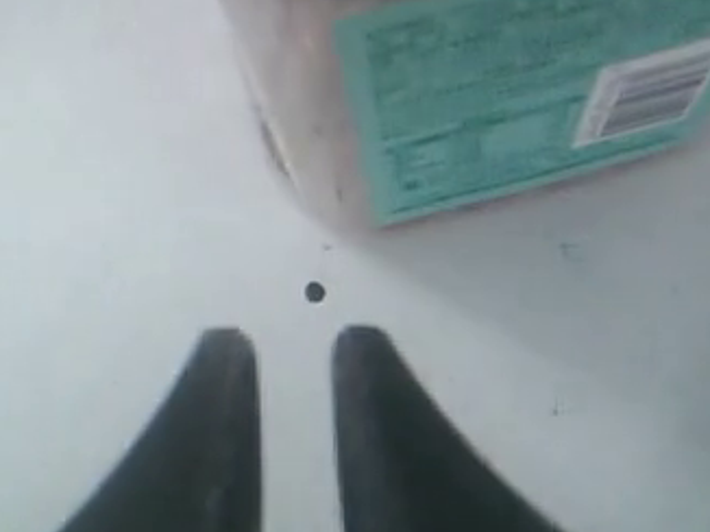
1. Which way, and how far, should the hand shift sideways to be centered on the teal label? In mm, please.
39 millimetres right, more or less.
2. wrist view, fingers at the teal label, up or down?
Direction: up.
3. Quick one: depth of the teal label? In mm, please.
Somewhere near 149 millimetres.
